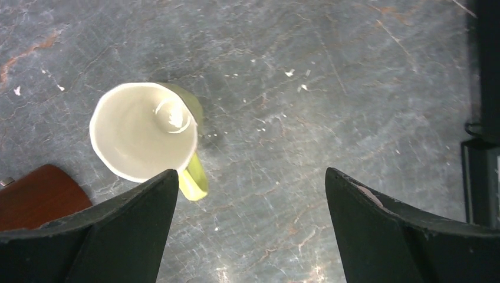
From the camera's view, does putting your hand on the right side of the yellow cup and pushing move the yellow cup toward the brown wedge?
Yes.
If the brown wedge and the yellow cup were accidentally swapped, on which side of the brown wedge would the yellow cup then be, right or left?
Left.
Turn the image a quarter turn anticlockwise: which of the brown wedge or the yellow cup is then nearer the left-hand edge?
The yellow cup.
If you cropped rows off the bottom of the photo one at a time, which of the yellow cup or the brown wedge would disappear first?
The brown wedge.
